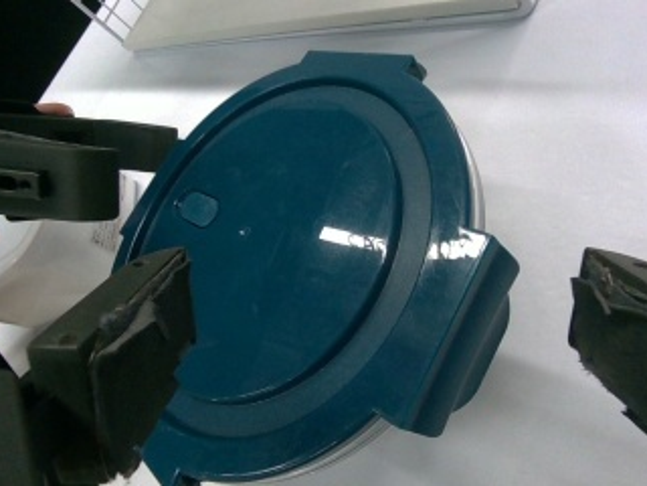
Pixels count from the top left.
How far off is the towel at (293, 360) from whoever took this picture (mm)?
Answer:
I don't see the towel anywhere in the frame.
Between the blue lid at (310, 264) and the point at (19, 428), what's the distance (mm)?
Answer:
My estimate is 83 mm.
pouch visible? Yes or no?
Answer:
No.
